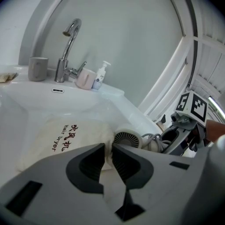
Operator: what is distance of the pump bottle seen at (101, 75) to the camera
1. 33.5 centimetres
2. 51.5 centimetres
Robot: 1
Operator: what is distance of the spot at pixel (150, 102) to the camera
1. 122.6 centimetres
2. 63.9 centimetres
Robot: 1
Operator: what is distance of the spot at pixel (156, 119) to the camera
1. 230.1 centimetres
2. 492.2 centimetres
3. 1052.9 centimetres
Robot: 1
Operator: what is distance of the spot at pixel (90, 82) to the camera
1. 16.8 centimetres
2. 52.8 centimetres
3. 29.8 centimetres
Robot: 3
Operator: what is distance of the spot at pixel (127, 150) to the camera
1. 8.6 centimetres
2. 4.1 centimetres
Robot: 1
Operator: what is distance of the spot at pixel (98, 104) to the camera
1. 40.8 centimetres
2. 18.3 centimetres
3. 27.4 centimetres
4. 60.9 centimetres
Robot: 1
